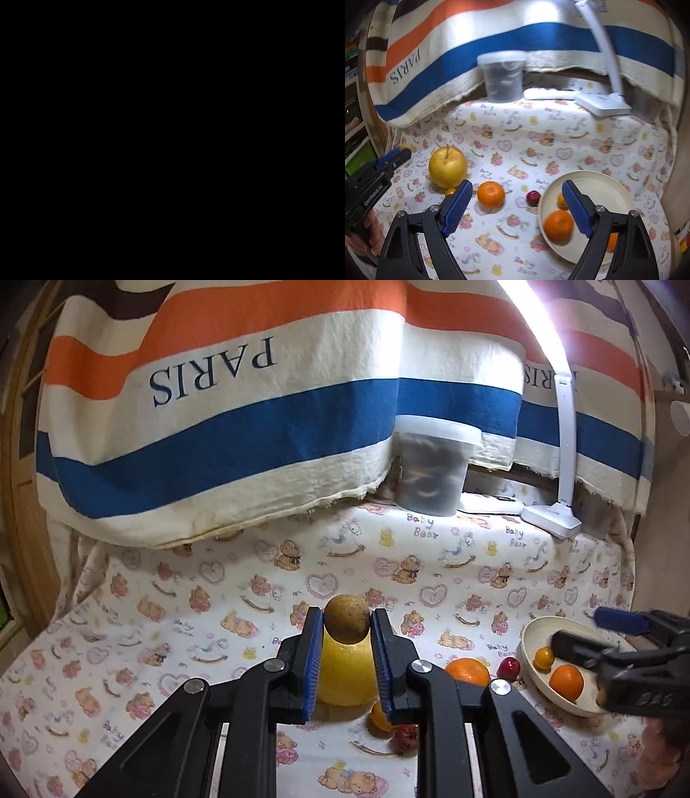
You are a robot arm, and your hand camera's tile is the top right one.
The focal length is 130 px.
Given the apple at pixel x=448, y=167 and the bear-print cloth at pixel x=539, y=140, the farther one from the lens is the bear-print cloth.
The estimated depth of the point at x=442, y=55 from the camera is 19 cm.
A string stretched from the bear-print cloth at pixel x=539, y=140 to the apple at pixel x=448, y=167 would measure 19 cm.
The small red fruit at pixel x=533, y=197 is at a depth of 22 cm.
Measured from the camera, the lidded plastic tub at pixel x=503, y=75 is 23 cm away.
The estimated distance from the cream bowl at pixel x=604, y=185 to the small red fruit at pixel x=533, y=197 is 16 cm.
